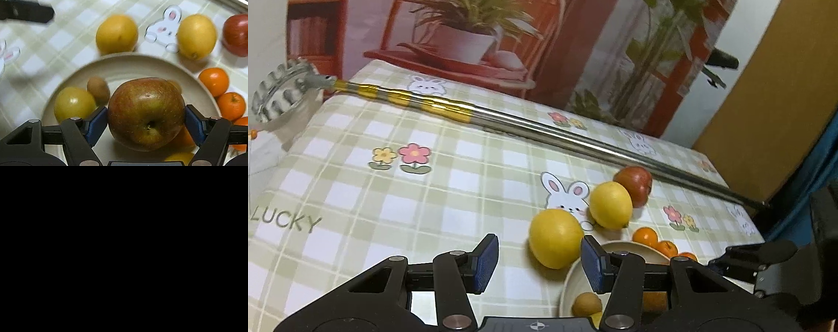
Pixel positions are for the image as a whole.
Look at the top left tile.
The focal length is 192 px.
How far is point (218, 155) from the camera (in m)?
0.06
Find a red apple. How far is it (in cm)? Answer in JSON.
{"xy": [243, 34], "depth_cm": 23.3}
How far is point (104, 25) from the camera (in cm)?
23.4
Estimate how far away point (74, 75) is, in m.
0.21
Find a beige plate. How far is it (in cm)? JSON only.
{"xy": [126, 64], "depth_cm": 23.4}
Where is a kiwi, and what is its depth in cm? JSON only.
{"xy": [99, 90], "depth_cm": 20.2}
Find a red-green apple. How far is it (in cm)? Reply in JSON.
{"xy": [146, 113], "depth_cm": 12.1}
